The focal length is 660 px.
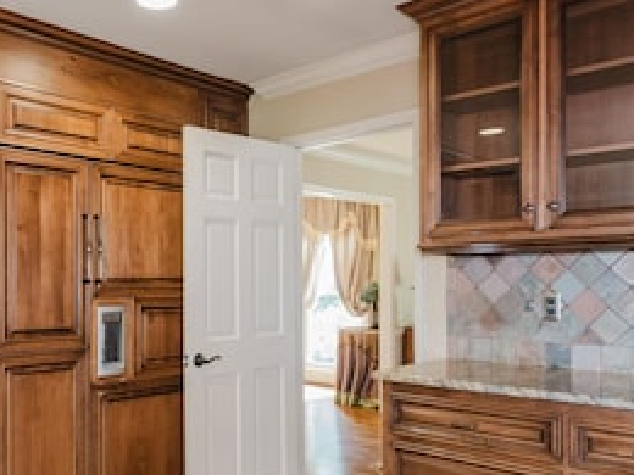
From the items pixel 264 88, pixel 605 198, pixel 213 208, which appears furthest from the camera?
pixel 264 88

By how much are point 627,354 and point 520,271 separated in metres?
0.53

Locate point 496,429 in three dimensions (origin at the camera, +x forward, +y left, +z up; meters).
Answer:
(2.32, -0.60, -0.67)

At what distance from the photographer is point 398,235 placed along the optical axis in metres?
7.53

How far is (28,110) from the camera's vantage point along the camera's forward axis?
2831mm

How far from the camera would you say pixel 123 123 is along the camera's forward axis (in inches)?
127

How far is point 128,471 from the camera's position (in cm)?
316

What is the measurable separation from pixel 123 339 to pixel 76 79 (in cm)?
129

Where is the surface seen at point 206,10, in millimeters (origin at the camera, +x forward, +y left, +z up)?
(2884, 504, 976)

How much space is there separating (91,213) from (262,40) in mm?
1184

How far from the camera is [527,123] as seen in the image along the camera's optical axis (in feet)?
8.60

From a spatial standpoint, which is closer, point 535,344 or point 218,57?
point 535,344

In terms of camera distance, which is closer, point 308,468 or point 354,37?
point 354,37

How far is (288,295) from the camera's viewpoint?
3727 mm

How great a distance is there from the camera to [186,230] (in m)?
3.11

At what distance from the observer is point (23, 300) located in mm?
2767

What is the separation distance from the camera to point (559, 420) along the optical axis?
7.19 ft

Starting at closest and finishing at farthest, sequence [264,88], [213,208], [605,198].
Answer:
[605,198], [213,208], [264,88]

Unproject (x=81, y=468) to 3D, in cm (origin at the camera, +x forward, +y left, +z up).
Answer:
(294, 114, -111)

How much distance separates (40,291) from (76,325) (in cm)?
25

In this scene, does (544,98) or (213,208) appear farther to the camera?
(213,208)

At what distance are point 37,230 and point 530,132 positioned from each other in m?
2.09

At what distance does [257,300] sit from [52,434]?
1240mm
